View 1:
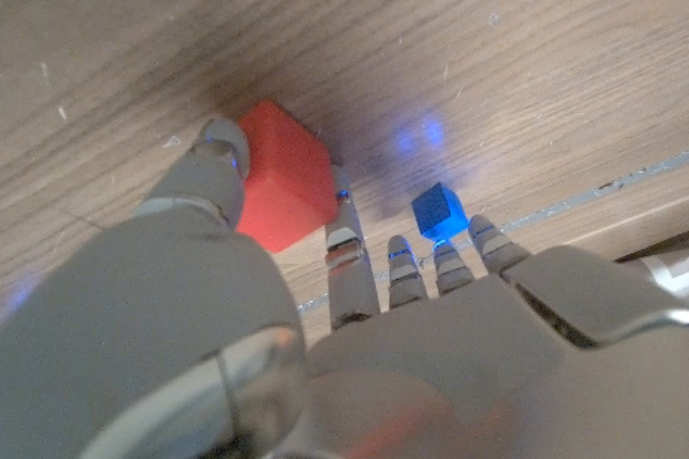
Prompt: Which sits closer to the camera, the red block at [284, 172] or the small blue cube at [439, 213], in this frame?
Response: the red block

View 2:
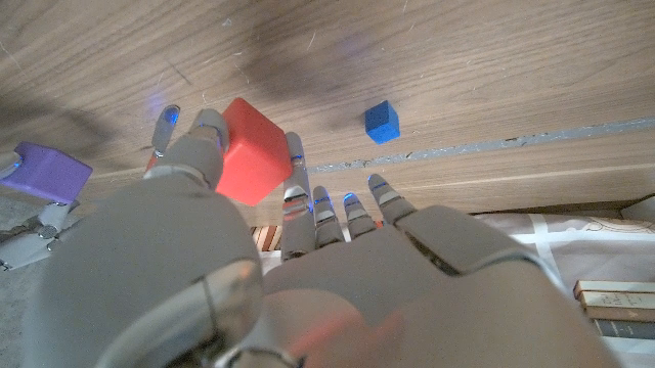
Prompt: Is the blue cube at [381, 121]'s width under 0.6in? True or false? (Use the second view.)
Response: false

